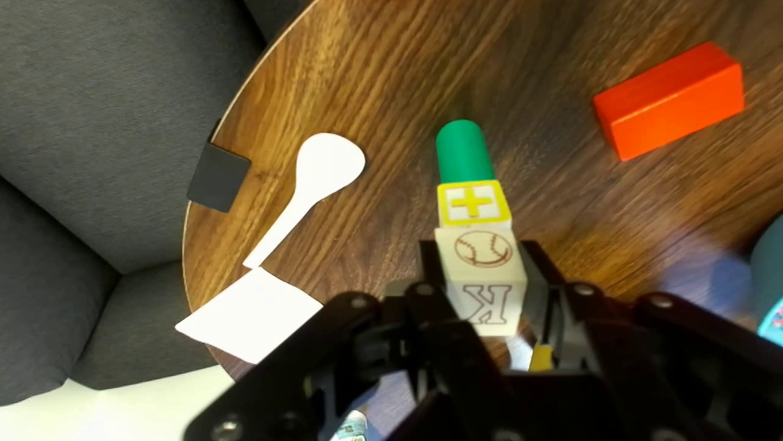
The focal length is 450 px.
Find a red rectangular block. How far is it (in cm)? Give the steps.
Location: (670, 103)
Endpoints: (658, 65), (687, 134)
Span in pixels = sqrt((687 - 658)^2 + (134 - 65)^2) = 75 px
True span: about 3.9 cm
Depth = focal length * true span / span in pixels = 450 * 3.9 / 75 = 23.4 cm
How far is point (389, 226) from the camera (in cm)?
31.7
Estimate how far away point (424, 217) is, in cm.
31.1
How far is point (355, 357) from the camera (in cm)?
11.4
